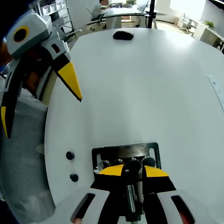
Question: what depth is the dark rubber stopper near (131, 164) at
Answer: About 0.118 m.

Question: 0.2 m — is the dark vise near (123, 151) closer than that to the camera?
Answer: Yes.

Question: In three-dimensional space, how far apart are the dark rubber stopper near (131, 164) and the dark vise near (123, 151)?
Answer: About 0.031 m.

Question: Work out how far the surface at (120, 174) is from the camera's viewpoint.
Answer: About 0.078 m.

Question: What is the distance between the camera and the surface at (51, 146)?
Answer: About 0.218 m.

Question: How far does the surface at (120, 171) lie from the point of view of this shot?
Answer: About 0.083 m.

Question: Could you estimate how far the surface at (176, 145) is from the camera?
Answer: About 0.172 m.

Question: What depth would a depth sensor at the camera report for the surface at (93, 59)?
Answer: About 0.324 m.

